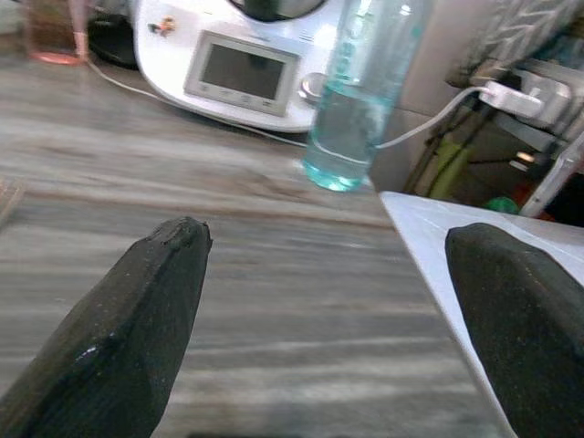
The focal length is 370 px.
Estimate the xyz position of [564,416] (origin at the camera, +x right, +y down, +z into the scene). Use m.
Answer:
(0.044, 0.033, 0.060)

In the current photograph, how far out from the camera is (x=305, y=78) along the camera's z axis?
1.347 feet

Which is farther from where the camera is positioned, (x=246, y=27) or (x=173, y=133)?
(x=246, y=27)

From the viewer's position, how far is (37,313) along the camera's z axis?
6.87 inches

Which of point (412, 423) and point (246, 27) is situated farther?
point (246, 27)

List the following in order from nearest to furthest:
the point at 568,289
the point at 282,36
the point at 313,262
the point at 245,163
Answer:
1. the point at 568,289
2. the point at 313,262
3. the point at 245,163
4. the point at 282,36

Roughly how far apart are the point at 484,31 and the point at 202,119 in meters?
0.432

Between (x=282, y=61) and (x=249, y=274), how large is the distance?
0.284m

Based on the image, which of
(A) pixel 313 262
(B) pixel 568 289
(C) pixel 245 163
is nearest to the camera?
(B) pixel 568 289

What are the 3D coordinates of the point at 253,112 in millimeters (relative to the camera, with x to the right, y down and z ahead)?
(-43, -114, 412)

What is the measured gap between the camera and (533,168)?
1.566 ft

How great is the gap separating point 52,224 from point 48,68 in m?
0.343

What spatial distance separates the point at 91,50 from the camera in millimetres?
520

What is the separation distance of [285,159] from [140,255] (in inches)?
12.84

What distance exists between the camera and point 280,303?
0.699ft

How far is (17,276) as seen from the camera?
0.190 m

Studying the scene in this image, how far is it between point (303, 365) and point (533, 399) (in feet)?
0.418

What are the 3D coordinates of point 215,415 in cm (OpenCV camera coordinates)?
(-3.2, 8.3, 15.2)

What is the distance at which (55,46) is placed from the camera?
1.607 ft

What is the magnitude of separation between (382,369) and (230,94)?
0.328 meters

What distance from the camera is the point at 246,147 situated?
0.395 metres

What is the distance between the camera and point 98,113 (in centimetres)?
38.6

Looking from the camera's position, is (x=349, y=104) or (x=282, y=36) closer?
(x=349, y=104)
